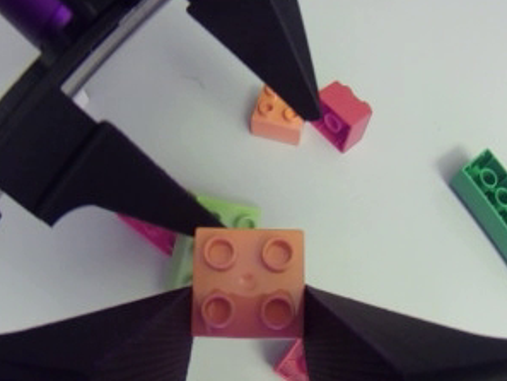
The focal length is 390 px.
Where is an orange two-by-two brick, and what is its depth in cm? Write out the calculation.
Location: (250, 282)
Edges: (192, 283), (304, 283)
Span in pixels = 304 − 192 = 112 px
Actual span ≈ 3.2 cm
Distance from the camera = focal length × actual span ÷ span in pixels = 390 × 3.2 ÷ 112 = 11.1 cm
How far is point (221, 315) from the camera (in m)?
0.10
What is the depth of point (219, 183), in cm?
23.6
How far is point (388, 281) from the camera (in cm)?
21.0
